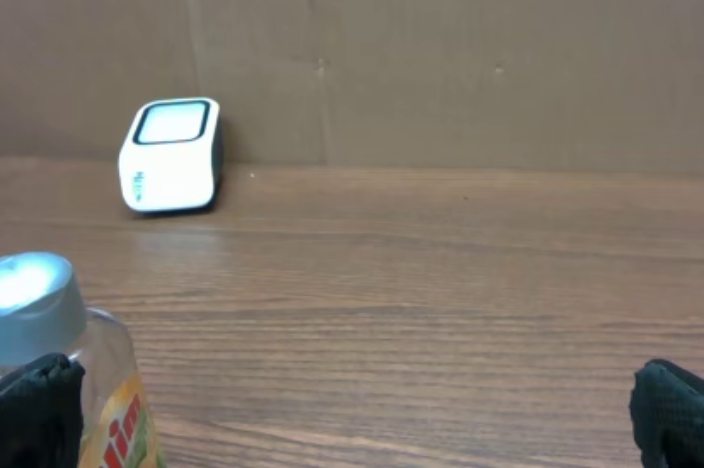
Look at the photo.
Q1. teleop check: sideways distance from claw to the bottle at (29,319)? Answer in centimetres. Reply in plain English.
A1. I need to move sideways to line up with the bottle at (29,319), and the move is 10.3 centimetres to the left.

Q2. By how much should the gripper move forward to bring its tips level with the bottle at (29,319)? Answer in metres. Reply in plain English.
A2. The along-axis distance from the fingertips to the bottle at (29,319) works out to 0.062 metres.

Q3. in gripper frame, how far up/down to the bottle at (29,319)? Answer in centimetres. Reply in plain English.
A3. For the arm to point straight at the bottle at (29,319), its up/down shift in the gripper's frame is 3.5 centimetres down.

